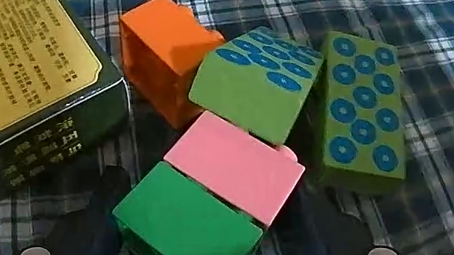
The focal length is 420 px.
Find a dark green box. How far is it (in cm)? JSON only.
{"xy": [7, 83], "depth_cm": 11.5}
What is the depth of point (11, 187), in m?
0.122
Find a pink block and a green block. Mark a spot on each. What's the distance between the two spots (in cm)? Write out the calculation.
Pink block: at (238, 171), depth: about 10.3 cm
Green block: at (184, 225), depth: about 9.4 cm
Gap across the image: about 1.7 cm
Depth gap = 10.3 - 9.4 = 0.9 cm
Straight-line distance = sqrt(gap across the image^2 + depth gap^2) = sqrt(1.7^2 + 0.9^2) = 1.9 cm
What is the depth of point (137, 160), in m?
0.139
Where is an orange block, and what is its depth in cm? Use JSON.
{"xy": [164, 62], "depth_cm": 12.7}
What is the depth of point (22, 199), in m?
0.125
